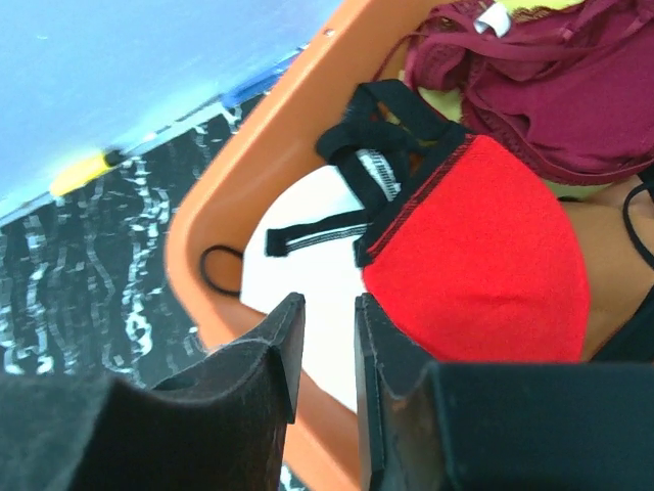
> In terms of depth, which comes first from the camera: the point at [460, 72] or the point at [186, 47]?
The point at [460, 72] is closest.
> How far away does the point at [619, 96] sit from the point where this was shot?
It's roughly 21.9cm from the lens.
> which is nearer, the point at [597, 158] or the point at [292, 405]
I'd say the point at [292, 405].
> What's the depth of the point at [126, 187] in this frame?
The camera is 47.4cm from the point at [126, 187].
> Estimate the camera's range to the point at [498, 185].
I'd estimate 24.6cm.
> What's the as-the-crow-flies distance from the point at [597, 158] to the point at [126, 187]?
About 43.3cm apart.
